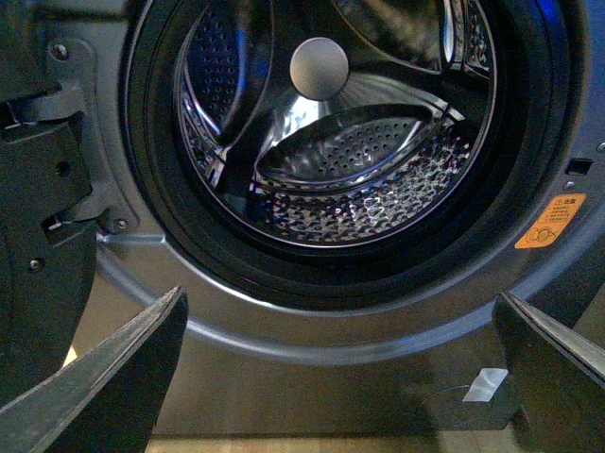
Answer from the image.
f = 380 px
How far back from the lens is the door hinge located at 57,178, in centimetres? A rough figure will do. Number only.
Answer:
28
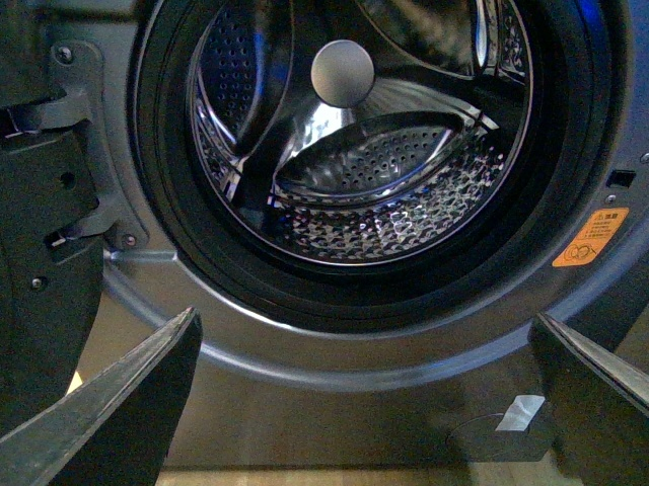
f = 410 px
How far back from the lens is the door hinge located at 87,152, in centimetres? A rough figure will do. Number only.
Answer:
30
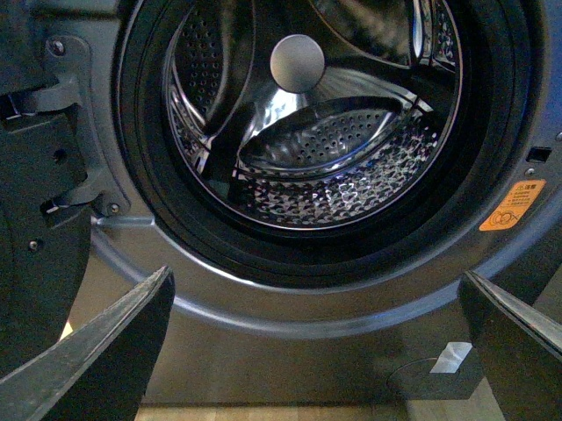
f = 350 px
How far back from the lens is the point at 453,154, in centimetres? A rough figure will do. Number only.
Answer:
38
